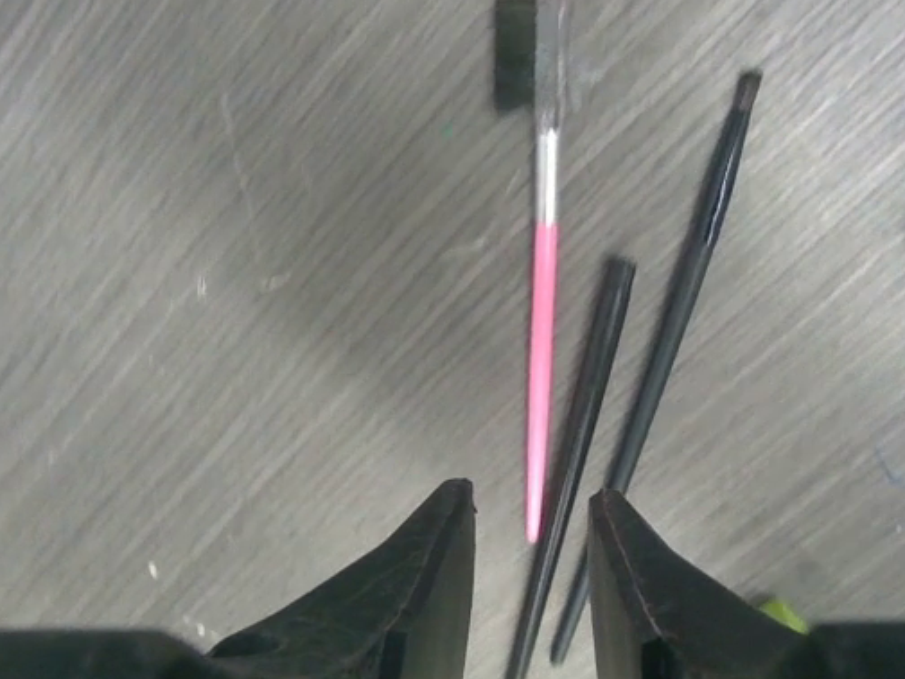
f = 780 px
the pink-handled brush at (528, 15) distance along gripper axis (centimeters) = 9.0
